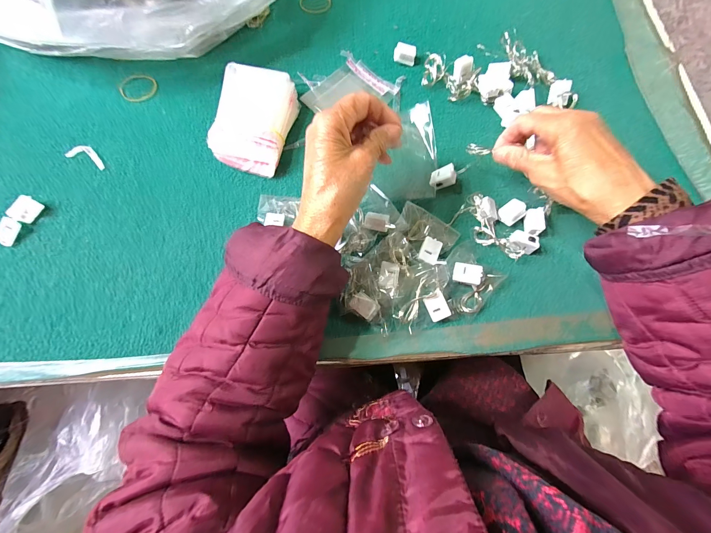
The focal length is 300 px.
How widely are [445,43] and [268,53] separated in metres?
0.240

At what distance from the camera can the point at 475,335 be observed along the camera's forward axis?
30.4 cm

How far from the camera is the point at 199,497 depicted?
181mm

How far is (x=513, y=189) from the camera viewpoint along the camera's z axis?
0.345m

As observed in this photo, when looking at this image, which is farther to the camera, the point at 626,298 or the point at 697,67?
the point at 697,67

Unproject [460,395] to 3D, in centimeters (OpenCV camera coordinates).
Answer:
(14.7, 18.1, 42.0)

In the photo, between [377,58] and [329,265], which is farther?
[377,58]

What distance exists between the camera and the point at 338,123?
0.744ft

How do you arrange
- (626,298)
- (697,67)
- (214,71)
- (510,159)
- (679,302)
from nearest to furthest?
(679,302)
(626,298)
(510,159)
(214,71)
(697,67)

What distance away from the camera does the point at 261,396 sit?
0.235 m

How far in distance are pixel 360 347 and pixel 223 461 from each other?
0.144 m

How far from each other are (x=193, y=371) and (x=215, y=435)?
5.1 cm

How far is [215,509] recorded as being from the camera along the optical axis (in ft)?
0.582

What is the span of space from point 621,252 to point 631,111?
28.1cm

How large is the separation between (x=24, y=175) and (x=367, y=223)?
398 mm

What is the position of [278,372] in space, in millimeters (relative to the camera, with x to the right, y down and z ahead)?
(-61, 84, 238)

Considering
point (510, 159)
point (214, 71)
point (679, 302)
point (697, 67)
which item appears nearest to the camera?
point (679, 302)

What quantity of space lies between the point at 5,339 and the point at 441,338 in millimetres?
433

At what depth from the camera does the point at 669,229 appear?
209 millimetres

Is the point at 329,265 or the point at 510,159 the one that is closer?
the point at 329,265

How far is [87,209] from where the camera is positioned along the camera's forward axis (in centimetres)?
33.9

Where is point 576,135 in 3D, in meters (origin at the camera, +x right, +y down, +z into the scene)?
(0.182, -0.108, 0.247)

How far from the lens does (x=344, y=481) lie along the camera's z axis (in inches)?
6.18
